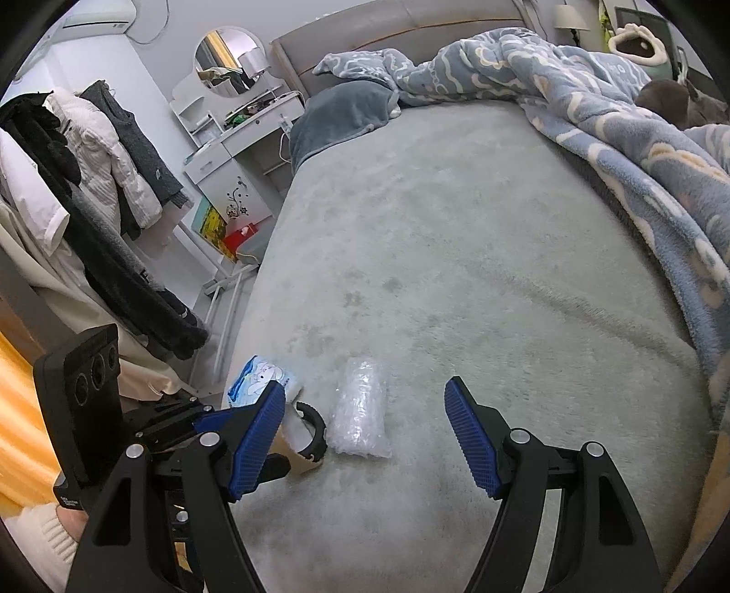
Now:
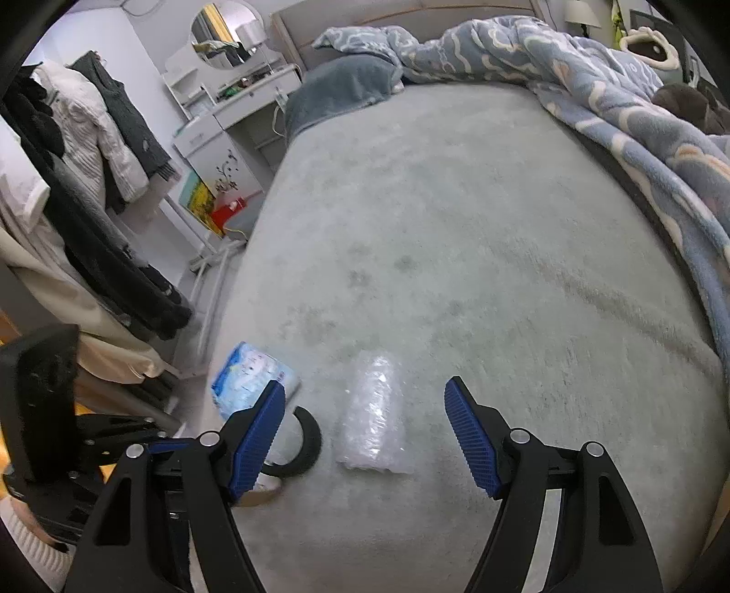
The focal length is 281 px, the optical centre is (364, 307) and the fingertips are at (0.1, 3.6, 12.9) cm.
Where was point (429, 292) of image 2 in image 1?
[411, 308]
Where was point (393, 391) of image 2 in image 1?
[373, 388]
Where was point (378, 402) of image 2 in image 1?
[360, 397]
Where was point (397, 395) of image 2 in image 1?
[376, 391]
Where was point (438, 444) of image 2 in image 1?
[414, 432]
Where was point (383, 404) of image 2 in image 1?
[364, 399]
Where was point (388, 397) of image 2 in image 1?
[369, 393]
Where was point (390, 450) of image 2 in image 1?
[369, 436]
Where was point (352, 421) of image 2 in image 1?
[340, 413]
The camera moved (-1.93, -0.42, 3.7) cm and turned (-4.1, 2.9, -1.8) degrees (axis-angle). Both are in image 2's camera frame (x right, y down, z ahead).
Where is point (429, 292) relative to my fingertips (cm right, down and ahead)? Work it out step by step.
In image 1: (411, 308)
Lens distortion: small
With the camera's turn undone = (411, 308) rotated by (4.1, -2.9, 1.8) degrees = (397, 289)
Shift in x = 397 − 429 = -32 px
Pixels from centre = 397 − 364 = 33 px
Depth = (focal length × move right − pixels from centre × move ahead) ÷ shift = (281 × (-1.93) − 33 × 3.7) ÷ (-32) = (-542.33 − 122.1) ÷ (-32) = -664.43 ÷ (-32) = 20.8 cm
Right of the camera = (x − centre x) × depth ÷ focal length = (429 − 364) × 20.8 ÷ 281 = 4.8 cm
Down from the camera = (y − centre y) × depth ÷ focal length = (292 − 307) × 20.8 ÷ 281 = -1.1 cm
Offset = (right, down, depth) − fingertips = (4.8, -1.1, 20.8) − (0.1, 3.6, 12.9) = (4.7, -4.7, 7.9) cm
Would the fingertips close on that exact spot? no
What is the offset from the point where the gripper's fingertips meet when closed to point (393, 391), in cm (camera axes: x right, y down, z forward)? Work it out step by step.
In image 1: (373, 388)
Lens distortion: small
With the camera's turn undone = (373, 388) rotated by (4.1, -2.9, 1.8) degrees = (357, 367)
Shift in x = 357 − 393 = -36 px
Pixels from centre = 357 − 364 = -7 px
Depth = (focal length × move right − pixels from centre × move ahead) ÷ shift = (281 × (-1.93) − (-7) × 3.7) ÷ (-36) = (-542.33 − (-25.9)) ÷ (-36) = -516.43 ÷ (-36) = 14.3 cm
Right of the camera = (x − centre x) × depth ÷ focal length = (393 − 364) × 14.3 ÷ 281 = 1.5 cm
Down from the camera = (y − centre y) × depth ÷ focal length = (391 − 307) × 14.3 ÷ 281 = 4.3 cm
Offset = (right, down, depth) − fingertips = (1.5, 4.3, 14.3) − (0.1, 3.6, 12.9) = (1.4, 0.7, 1.4) cm
Would the fingertips close on that exact spot? maybe
